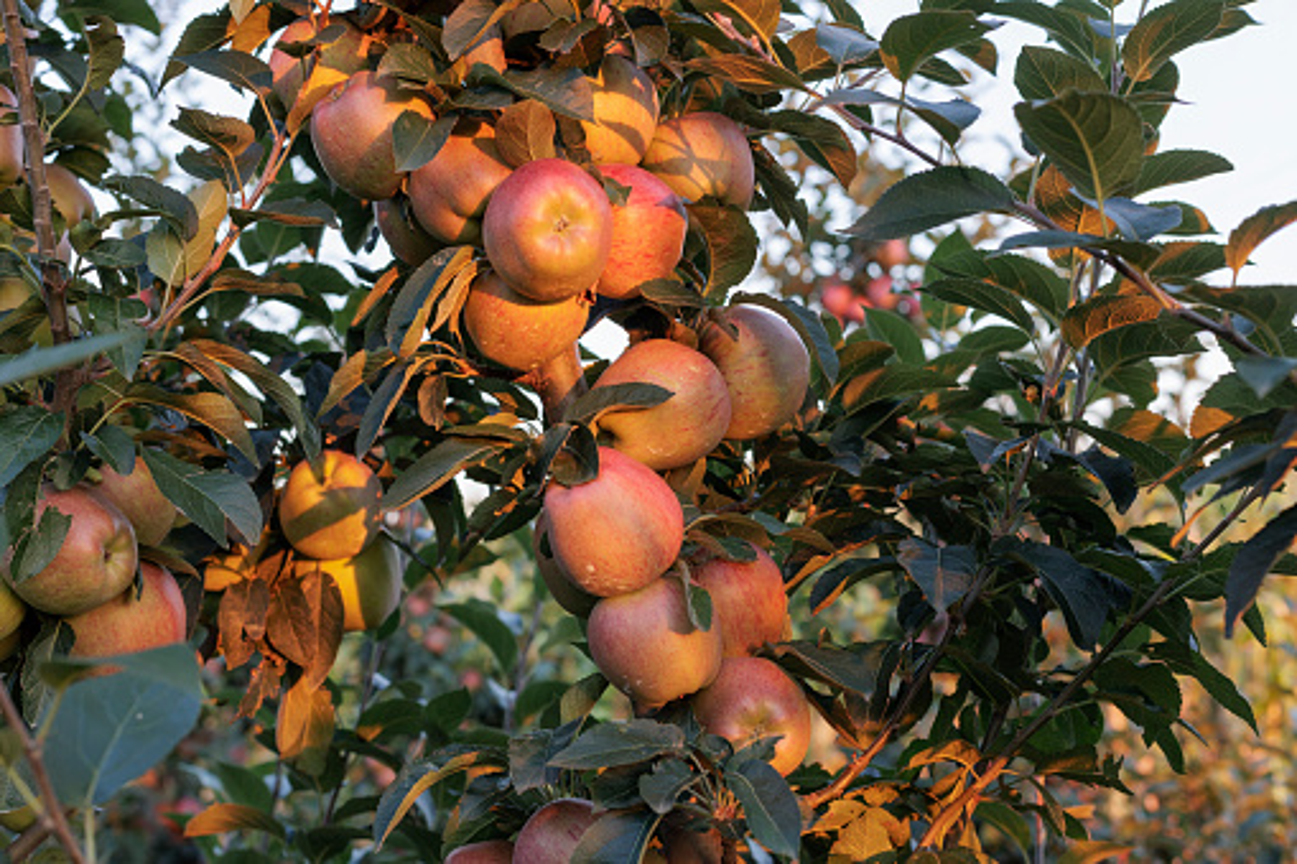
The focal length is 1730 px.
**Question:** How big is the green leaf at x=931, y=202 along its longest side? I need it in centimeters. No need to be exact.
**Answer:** 9 cm

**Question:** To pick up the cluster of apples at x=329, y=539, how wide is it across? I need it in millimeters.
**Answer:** 84 mm

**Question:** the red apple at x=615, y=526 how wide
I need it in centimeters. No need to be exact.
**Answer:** 7 cm

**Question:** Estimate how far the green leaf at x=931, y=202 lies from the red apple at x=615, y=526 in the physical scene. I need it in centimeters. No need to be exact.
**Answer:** 24 cm

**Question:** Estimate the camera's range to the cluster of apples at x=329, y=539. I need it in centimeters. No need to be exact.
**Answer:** 114 cm

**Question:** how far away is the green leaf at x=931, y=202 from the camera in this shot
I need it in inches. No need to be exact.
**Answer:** 35 in

